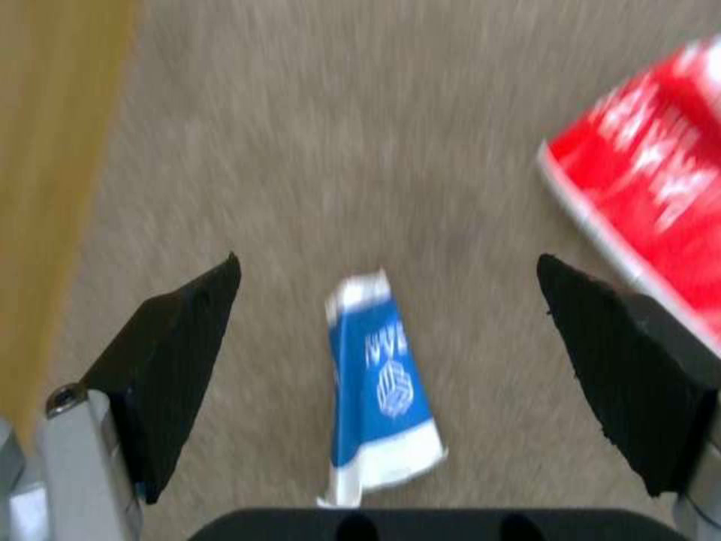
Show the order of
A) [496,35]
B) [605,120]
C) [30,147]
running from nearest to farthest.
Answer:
[605,120]
[496,35]
[30,147]

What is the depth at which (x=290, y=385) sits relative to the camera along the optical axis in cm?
36.5

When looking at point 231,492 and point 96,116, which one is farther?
point 96,116

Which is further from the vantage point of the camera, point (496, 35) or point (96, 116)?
point (96, 116)

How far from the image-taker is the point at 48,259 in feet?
1.484

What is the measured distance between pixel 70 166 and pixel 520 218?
0.528 metres

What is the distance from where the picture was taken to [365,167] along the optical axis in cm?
37.2

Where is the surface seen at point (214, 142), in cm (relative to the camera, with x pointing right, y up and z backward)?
(-18.5, 11.8, -45.4)

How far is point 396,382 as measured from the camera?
31.9cm

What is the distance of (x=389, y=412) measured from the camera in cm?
31.5

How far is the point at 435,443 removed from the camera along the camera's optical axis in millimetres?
304

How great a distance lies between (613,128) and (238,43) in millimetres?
420

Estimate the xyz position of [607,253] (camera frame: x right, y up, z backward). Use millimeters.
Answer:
(185, 8, -277)

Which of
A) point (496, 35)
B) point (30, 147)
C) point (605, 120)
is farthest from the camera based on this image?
point (30, 147)

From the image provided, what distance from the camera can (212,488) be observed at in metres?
0.377

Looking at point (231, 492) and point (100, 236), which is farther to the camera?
point (100, 236)

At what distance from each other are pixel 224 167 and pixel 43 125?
0.700 ft

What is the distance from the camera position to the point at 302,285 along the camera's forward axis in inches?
14.85

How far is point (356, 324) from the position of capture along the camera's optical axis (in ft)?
1.098

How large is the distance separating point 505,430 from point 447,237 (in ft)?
0.426

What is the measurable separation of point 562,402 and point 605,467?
0.041 m

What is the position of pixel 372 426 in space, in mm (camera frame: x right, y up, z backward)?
(8, -102, -317)

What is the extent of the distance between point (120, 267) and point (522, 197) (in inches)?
18.87
